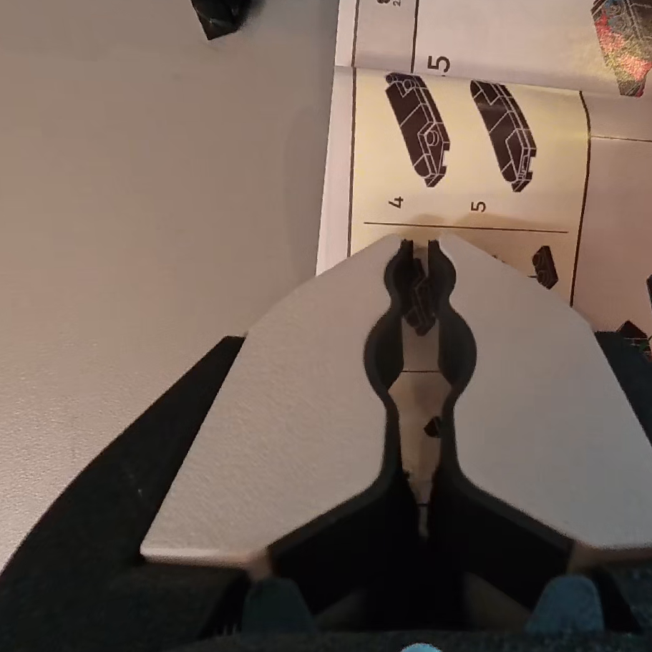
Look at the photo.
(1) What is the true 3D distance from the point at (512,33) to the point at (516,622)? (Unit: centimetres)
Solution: Just about 16.2 cm.
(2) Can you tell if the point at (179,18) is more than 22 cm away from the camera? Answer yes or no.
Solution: No
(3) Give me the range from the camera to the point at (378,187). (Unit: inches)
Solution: About 5.5 in.
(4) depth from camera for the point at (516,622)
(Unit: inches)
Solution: About 5.9 in.
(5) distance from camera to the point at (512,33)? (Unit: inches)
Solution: Looks like 6.1 in.
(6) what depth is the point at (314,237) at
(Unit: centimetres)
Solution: Approximately 15.7 cm.
